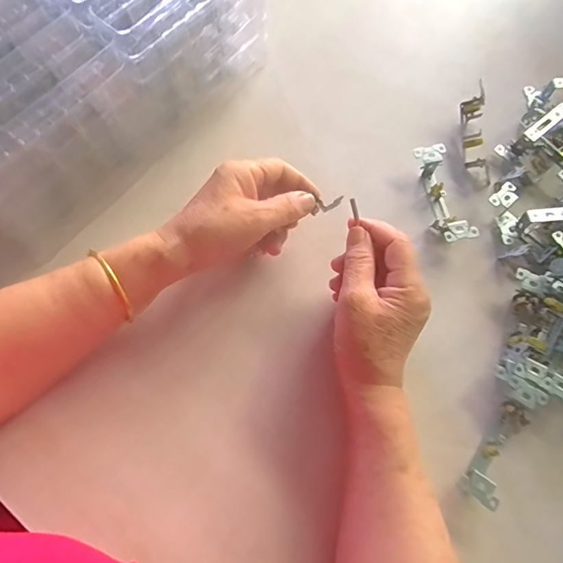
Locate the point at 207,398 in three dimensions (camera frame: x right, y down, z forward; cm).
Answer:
(-6.5, 10.4, 39.2)

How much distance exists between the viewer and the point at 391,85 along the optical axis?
20.41 inches

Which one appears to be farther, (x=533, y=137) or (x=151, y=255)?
(x=533, y=137)

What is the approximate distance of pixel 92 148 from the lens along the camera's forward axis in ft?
1.312

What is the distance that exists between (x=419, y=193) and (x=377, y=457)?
273 millimetres

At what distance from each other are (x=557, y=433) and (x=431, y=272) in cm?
17.6

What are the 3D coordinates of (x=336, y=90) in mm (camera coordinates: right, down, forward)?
(64, -222, 515)

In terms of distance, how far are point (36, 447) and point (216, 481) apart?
6.14 inches

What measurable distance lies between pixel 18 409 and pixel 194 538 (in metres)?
0.181

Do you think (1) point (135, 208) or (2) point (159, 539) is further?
(1) point (135, 208)

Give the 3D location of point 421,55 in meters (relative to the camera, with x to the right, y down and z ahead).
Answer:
(0.169, -0.272, 0.536)

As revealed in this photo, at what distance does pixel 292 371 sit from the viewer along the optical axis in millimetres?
392

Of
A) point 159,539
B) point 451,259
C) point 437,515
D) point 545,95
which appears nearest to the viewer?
point 437,515

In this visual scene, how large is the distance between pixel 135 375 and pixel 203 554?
0.157 m

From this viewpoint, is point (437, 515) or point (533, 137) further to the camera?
point (533, 137)

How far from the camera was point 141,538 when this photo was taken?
1.152ft

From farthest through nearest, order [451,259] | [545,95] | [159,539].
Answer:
[545,95] → [451,259] → [159,539]

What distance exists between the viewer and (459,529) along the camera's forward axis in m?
0.357

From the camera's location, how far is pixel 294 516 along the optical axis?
14.07 inches

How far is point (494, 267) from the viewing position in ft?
1.426

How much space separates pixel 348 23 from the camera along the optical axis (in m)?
0.549

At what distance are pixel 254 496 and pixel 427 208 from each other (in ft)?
1.051

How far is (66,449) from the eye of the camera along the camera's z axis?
0.380 meters
